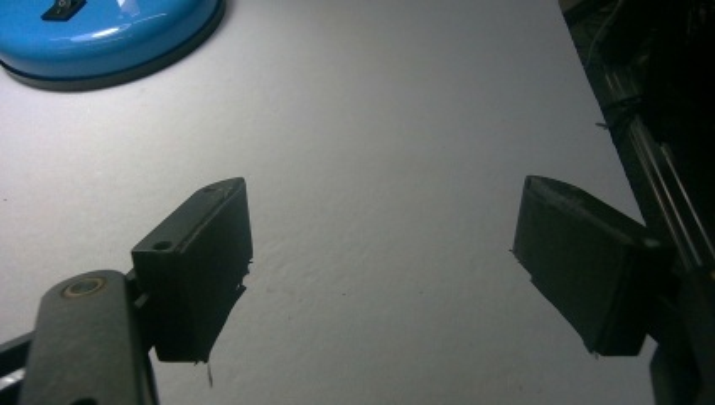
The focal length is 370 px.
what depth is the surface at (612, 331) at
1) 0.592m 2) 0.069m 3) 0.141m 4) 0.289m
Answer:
2
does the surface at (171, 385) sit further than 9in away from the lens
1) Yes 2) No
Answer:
2
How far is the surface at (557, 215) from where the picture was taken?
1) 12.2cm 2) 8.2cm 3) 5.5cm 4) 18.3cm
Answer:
2
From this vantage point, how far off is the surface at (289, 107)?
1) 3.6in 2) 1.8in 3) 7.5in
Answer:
3
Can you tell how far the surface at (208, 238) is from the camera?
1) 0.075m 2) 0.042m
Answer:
1
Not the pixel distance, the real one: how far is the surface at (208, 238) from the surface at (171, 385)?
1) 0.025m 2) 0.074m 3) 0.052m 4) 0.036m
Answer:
2
